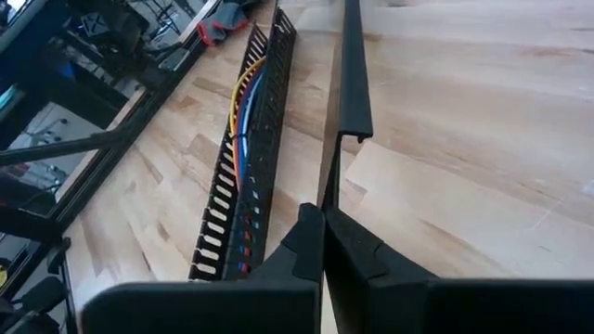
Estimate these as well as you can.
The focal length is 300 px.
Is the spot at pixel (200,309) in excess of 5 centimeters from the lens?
No.
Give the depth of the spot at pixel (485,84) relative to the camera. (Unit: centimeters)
Approximately 25.3 centimeters.
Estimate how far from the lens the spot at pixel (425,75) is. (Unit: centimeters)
Approximately 29.3 centimeters.
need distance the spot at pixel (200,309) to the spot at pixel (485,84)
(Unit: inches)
Approximately 11.4 inches.
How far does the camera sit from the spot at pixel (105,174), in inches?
Approximately 24.0 inches.
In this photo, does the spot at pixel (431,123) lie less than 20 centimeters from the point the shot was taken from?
No.
